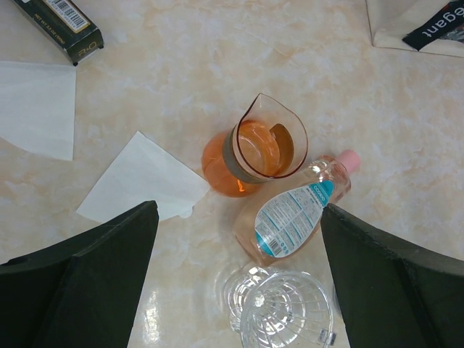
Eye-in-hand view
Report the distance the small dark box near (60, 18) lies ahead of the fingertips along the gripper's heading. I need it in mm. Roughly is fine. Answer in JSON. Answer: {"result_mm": 242}
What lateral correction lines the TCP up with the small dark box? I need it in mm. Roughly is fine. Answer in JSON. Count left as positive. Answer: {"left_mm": 194}
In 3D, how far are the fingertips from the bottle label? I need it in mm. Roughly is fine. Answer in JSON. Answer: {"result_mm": 199}
